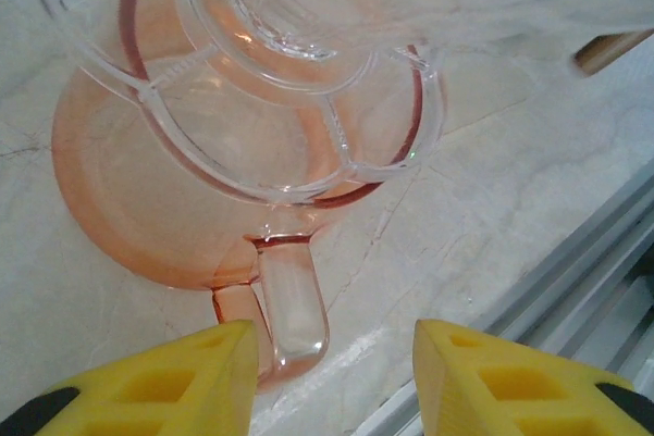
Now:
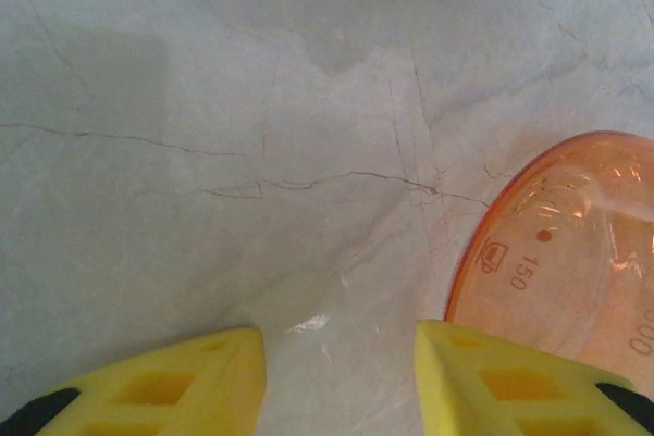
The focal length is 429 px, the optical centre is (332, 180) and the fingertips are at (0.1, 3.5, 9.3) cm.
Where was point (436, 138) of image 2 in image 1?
[7, 118]
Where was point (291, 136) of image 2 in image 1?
out of view
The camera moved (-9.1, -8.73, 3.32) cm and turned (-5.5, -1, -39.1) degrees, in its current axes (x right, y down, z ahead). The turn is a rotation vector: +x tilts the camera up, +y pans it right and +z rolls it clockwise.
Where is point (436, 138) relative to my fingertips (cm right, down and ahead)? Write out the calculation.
In image 1: (7, 118)
Lens distortion: small
With the camera's turn undone = (7, 118) rotated by (5.5, 1, 39.1) degrees = (133, -117)
Shift in x = 133 - 436 = -303 px
Pixels from centre = 133 - 332 = -199 px
Depth = (focal length * move right - pixels from centre * move ahead) / shift = (429 * (-9.1) - (-199) * 3.32) / (-303) = (-3903.9 - (-660.68)) / (-303) = -3243.22 / (-303) = 10.7 cm
Right of the camera = (x - centre x) * depth / focal length = (436 - 332) * 10.7 / 429 = 2.6 cm
Down from the camera = (y - centre y) * depth / focal length = (138 - 180) * 10.7 / 429 = -1.0 cm
Offset = (right, down, depth) - fingertips = (2.6, -1.0, 10.7) - (0.1, 3.5, 9.3) = (2.5, -4.5, 1.4) cm
Is that point where the fingertips would close? no
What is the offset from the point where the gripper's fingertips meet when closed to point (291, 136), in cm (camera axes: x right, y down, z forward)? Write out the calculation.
In image 1: out of view, so can't triangulate
Estimated depth ~ 8.6 cm
Right of the camera = (x - centre x) * depth / focal length = (291 - 332) * 8.6 / 429 = -0.8 cm
Down from the camera = (y - centre y) * depth / focal length = (136 - 180) * 8.6 / 429 = -0.9 cm
Offset = (right, down, depth) - fingertips = (-0.8, -0.9, 8.6) - (0.1, 3.5, 9.3) = (-0.9, -4.4, -0.7) cm
Is that point where the fingertips would close? no
